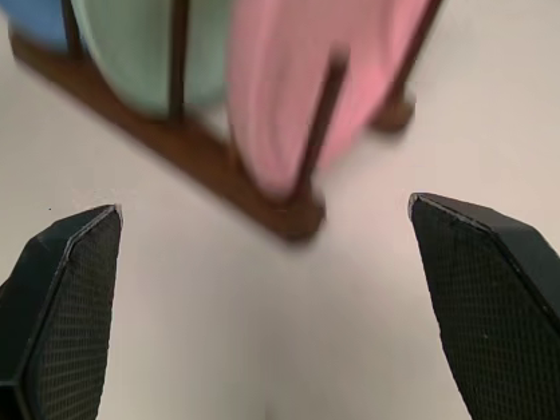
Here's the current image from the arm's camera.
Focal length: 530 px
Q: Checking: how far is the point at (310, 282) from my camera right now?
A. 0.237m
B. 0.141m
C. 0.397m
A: A
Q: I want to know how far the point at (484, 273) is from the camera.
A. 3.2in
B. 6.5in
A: A
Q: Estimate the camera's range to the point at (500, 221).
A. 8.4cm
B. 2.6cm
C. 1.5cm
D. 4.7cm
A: A
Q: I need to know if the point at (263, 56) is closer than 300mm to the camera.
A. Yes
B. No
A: A
